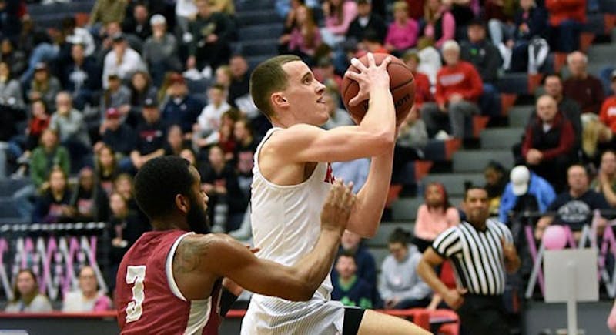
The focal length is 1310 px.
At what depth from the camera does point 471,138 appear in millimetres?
15586

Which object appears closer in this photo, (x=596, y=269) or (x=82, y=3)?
(x=596, y=269)

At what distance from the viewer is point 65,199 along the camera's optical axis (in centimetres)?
1638

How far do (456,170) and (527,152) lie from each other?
1.66 m

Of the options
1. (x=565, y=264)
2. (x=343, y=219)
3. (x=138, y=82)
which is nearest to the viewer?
(x=343, y=219)

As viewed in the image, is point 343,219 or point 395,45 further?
point 395,45

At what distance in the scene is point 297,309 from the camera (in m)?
5.93

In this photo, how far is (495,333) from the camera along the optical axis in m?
10.4

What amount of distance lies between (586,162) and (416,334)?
8.21 meters

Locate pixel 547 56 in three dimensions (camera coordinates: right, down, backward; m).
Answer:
(2.87, -1.33, -15.70)

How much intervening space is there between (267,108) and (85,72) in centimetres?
1405

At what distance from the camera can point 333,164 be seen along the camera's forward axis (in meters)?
14.2

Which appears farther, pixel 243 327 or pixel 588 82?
pixel 588 82

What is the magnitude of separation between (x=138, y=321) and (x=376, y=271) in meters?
8.49

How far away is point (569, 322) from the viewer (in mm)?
10180

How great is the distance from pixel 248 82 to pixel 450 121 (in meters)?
2.89

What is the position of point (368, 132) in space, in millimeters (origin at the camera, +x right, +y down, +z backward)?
(261, -153, -5660)

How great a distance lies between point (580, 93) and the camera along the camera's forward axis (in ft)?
47.6

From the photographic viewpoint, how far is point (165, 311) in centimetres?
518

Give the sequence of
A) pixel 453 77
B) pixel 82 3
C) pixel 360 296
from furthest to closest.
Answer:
pixel 82 3 → pixel 453 77 → pixel 360 296

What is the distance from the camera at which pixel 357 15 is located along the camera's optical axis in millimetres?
17312

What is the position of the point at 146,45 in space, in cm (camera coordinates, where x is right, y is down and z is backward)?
(-236, -178, -1917)

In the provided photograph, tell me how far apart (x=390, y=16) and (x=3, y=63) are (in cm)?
615
